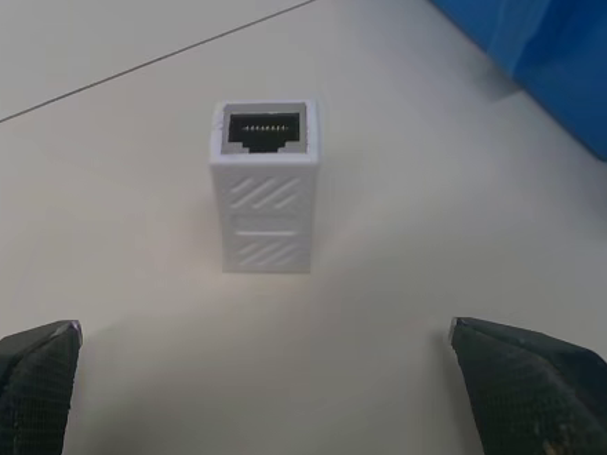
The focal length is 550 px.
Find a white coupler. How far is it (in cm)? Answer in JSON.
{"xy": [264, 186], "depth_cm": 10.5}
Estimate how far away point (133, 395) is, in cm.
11.2
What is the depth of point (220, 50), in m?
0.173
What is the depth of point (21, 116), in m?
0.167
